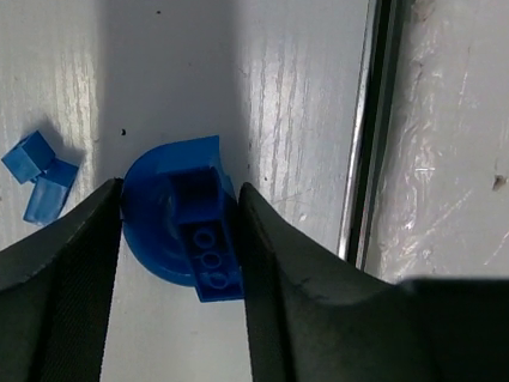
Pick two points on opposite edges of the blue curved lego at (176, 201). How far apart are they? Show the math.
True size ≈ 4.3 cm
Edges: (170, 144), (186, 285)
Size in the image = √((186 - 170)² + (285 - 144)²) = 142 px
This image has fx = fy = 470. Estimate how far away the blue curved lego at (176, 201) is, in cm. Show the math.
Distance from the camera = focal length × true size / size in the image = 470 × 4.3 / 142 = 14.2 cm
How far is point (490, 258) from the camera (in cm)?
16.0
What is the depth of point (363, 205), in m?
0.159
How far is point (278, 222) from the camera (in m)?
0.107
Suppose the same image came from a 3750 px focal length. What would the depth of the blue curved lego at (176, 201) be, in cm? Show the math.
Distance from the camera = focal length × true size / size in the image = 3750 × 4.3 / 142 = 113.6 cm
